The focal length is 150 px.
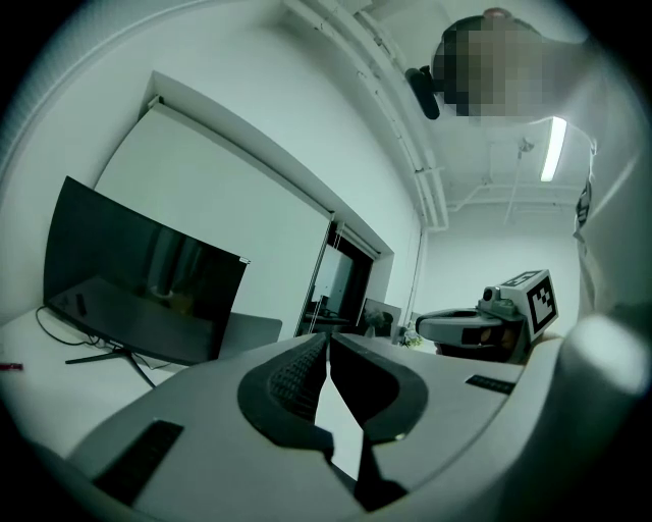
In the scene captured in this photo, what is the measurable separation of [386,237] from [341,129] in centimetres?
109.2

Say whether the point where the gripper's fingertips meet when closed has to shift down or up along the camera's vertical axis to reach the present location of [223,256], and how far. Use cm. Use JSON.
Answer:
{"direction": "up", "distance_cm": 6.3}

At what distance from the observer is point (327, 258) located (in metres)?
1.374

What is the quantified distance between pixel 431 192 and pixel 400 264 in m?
1.399

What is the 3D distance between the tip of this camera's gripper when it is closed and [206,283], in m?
0.431

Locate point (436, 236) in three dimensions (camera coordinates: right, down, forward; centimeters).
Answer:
(224.4, -48.4, 270.7)

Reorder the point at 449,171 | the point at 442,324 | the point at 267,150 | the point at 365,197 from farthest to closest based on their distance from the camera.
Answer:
the point at 449,171 → the point at 365,197 → the point at 267,150 → the point at 442,324

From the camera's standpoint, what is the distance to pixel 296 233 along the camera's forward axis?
39.28 inches

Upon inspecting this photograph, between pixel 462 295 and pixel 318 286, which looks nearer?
pixel 318 286

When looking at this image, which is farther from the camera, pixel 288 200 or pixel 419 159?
pixel 419 159

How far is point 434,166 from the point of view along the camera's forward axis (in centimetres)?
147.7

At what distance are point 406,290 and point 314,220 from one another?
1.914m

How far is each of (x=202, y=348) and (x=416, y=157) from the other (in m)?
2.336

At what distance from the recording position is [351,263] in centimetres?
165.3

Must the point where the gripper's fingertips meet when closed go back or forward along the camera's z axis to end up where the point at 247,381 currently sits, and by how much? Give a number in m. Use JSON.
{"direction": "back", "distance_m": 0.063}

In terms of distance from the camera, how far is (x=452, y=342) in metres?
0.126

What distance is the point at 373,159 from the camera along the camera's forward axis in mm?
1345

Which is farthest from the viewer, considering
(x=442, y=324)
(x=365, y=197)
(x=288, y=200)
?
(x=365, y=197)

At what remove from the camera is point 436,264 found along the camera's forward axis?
2.564 meters

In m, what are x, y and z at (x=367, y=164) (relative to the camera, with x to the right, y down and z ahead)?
(0.386, -0.882, 1.268)

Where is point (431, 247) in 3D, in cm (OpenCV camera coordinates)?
(211.1, -25.3, 271.6)

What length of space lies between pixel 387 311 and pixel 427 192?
6.183 ft

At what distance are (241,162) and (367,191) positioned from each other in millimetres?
1006

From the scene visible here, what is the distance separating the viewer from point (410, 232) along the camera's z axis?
85.01 inches

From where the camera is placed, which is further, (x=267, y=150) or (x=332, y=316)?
(x=332, y=316)

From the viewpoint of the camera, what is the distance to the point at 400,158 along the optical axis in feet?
5.599

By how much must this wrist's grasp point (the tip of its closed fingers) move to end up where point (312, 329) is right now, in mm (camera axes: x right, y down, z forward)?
(-120, 543, 1134)
